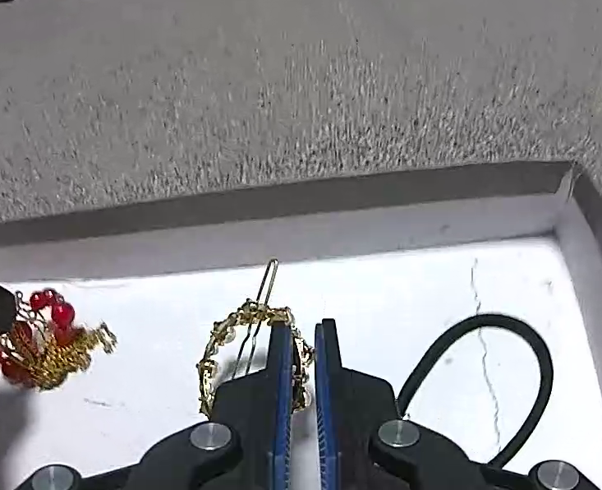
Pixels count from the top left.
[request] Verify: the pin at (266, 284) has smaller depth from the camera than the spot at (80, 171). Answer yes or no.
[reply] Yes.
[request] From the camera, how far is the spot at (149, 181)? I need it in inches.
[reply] Its depth is about 9.4 in.
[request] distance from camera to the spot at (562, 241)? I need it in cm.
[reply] Estimated at 15.8 cm.
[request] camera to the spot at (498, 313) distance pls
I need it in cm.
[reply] Its depth is about 15.1 cm.
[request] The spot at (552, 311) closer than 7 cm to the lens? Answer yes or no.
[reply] No.
